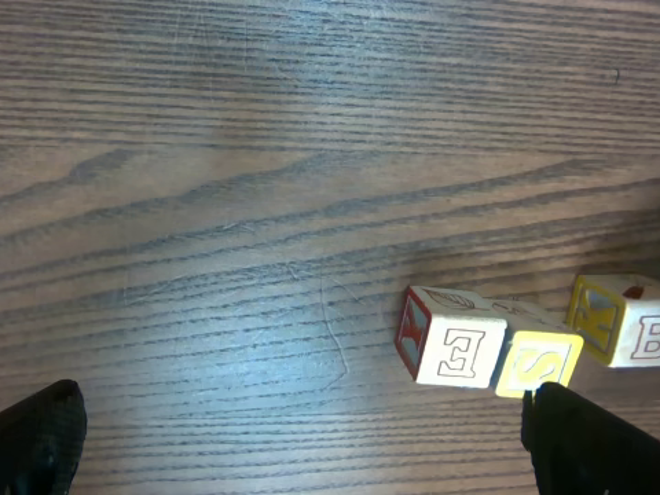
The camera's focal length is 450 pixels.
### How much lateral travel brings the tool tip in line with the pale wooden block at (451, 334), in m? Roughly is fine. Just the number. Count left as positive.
-0.06

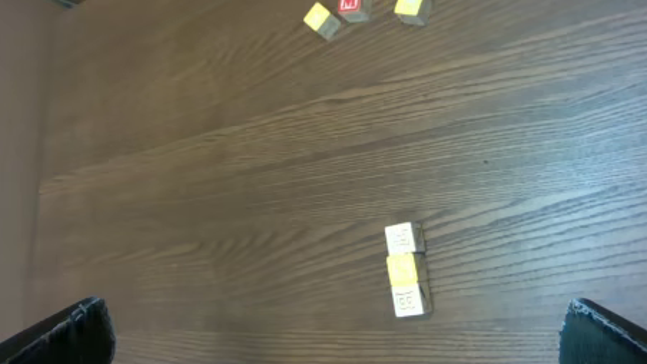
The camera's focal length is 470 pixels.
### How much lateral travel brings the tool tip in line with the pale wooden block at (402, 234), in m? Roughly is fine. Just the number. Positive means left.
-0.07

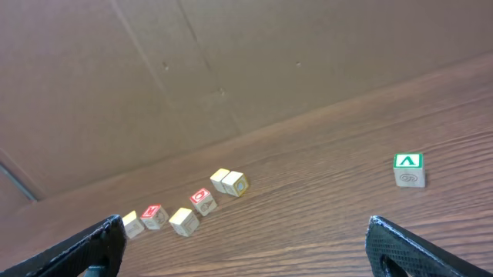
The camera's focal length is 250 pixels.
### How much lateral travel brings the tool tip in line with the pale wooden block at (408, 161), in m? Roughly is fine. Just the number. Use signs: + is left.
-0.20

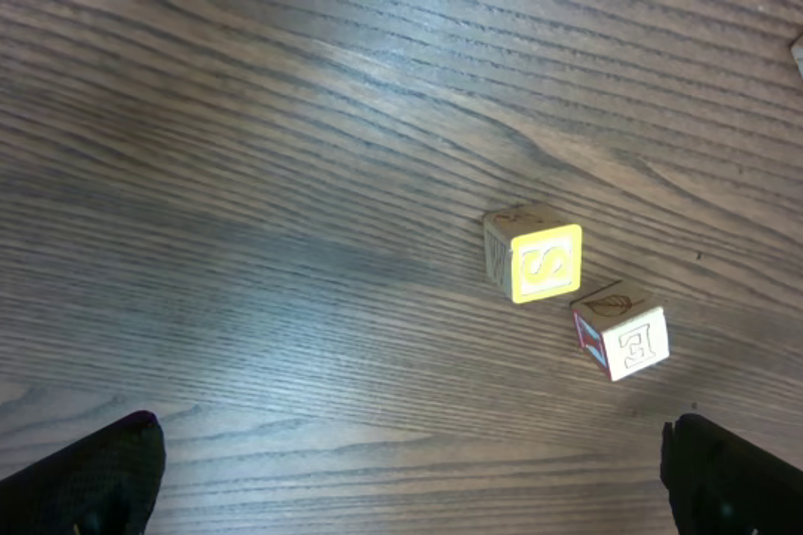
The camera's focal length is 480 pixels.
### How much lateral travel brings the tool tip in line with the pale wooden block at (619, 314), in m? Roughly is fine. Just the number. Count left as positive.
-0.10

